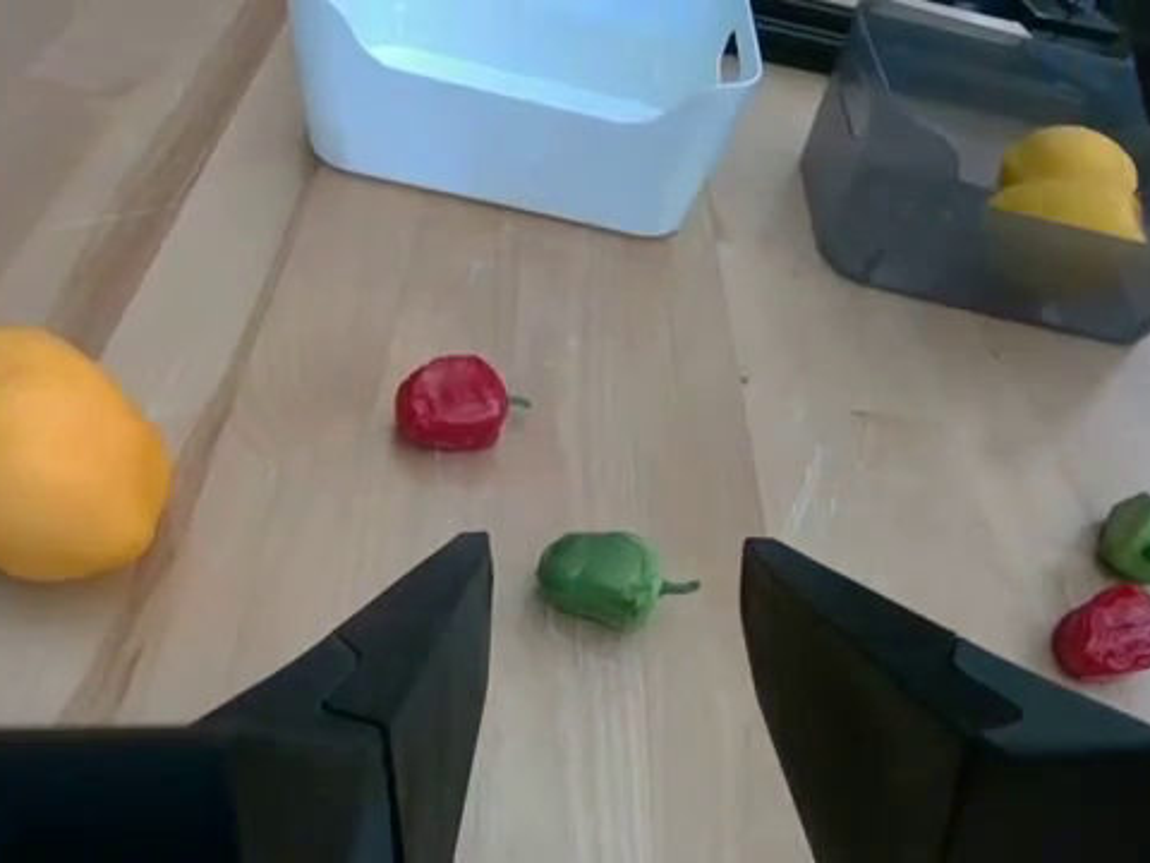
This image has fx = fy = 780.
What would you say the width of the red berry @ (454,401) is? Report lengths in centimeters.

I'd put it at 3.7 centimeters.

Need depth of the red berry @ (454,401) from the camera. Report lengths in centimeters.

It's 25.8 centimeters away.

